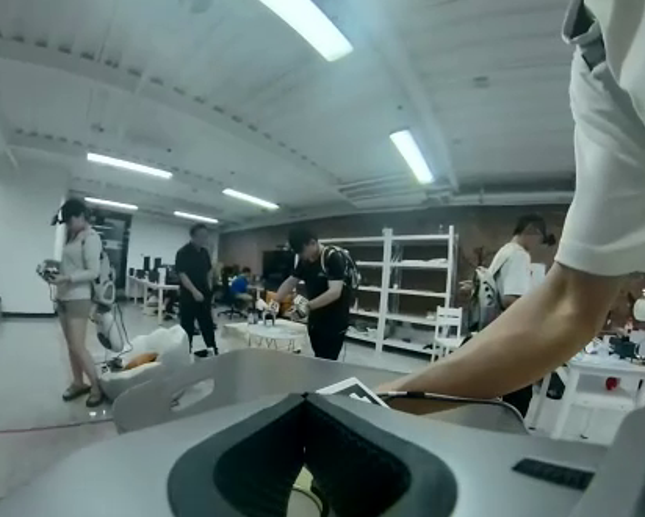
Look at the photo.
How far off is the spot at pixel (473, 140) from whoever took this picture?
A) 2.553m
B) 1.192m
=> A
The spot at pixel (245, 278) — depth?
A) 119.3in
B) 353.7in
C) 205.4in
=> C
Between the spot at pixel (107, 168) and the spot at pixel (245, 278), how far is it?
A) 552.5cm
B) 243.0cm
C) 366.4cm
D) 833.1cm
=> C
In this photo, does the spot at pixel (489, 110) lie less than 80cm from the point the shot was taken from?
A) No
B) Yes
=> A
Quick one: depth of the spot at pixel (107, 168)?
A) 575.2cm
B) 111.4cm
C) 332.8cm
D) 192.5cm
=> C
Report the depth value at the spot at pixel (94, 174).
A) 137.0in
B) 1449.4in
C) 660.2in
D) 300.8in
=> A
